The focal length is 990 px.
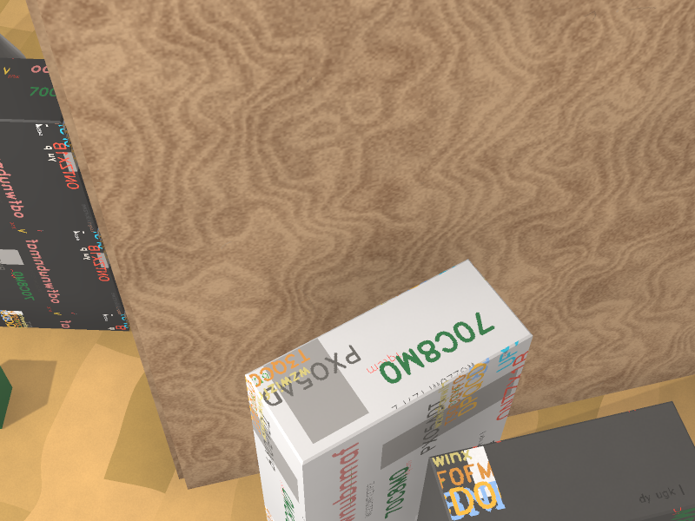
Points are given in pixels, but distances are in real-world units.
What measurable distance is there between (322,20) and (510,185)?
0.12m

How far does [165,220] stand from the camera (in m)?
0.33

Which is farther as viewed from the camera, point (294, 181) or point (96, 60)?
point (294, 181)

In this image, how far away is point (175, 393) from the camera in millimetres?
427

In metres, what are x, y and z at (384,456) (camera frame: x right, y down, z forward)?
(0.013, 0.070, 0.354)

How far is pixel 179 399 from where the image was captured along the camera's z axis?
1.417ft

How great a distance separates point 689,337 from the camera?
510 millimetres

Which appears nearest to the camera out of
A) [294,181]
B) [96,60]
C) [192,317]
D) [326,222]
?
[96,60]

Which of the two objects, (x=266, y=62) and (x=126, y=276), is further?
(x=126, y=276)

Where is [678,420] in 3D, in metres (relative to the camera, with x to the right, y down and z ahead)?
(0.113, 0.055, 0.336)

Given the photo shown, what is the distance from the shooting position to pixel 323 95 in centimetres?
30.3

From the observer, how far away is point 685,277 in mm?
456

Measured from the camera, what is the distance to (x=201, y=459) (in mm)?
485

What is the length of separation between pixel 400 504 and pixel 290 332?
0.276 ft

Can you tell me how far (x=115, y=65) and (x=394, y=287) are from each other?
16.6cm

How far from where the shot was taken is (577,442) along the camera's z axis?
13.04 inches

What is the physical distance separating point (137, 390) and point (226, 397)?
4.67 inches

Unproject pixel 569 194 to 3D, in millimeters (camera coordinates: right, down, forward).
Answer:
(85, -25, 379)

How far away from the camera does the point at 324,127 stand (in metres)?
0.31

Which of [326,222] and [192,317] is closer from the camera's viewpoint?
[326,222]

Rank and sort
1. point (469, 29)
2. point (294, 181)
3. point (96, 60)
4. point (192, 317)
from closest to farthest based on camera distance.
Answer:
point (96, 60) < point (469, 29) < point (294, 181) < point (192, 317)

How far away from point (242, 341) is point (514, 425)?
0.19 m

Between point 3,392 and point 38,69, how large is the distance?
0.603 ft
